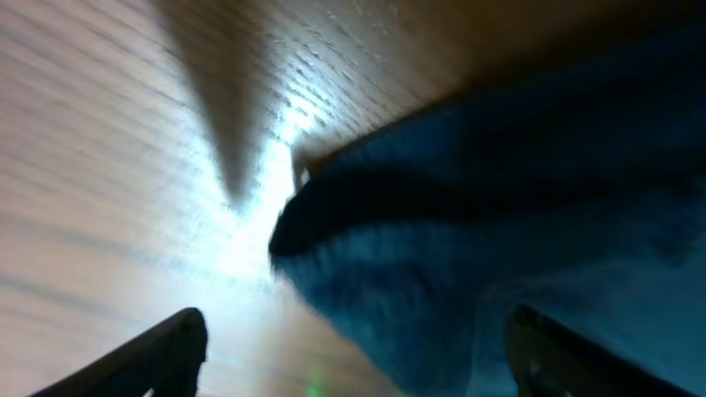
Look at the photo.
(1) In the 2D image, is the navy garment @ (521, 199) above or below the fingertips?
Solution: In the 2D image, the navy garment @ (521, 199) is above the fingertips.
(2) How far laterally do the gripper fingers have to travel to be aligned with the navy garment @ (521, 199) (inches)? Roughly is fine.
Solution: Estimate: 2 inches right.
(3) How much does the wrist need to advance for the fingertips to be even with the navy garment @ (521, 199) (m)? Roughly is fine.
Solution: The navy garment @ (521, 199): 0.02 metres.
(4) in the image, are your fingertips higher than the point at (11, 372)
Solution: Yes.
